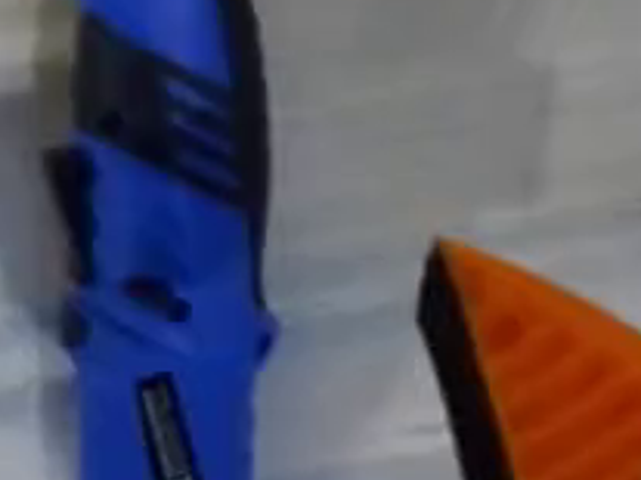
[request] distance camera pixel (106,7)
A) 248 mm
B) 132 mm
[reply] A) 248 mm
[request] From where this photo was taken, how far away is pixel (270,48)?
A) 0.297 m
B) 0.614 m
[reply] A) 0.297 m
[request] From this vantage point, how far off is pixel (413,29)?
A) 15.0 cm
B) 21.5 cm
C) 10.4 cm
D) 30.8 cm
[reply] D) 30.8 cm
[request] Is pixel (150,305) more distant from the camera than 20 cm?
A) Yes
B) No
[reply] A) Yes
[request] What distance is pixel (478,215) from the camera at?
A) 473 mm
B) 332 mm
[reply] B) 332 mm
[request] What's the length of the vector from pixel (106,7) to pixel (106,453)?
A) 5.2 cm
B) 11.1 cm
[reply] B) 11.1 cm
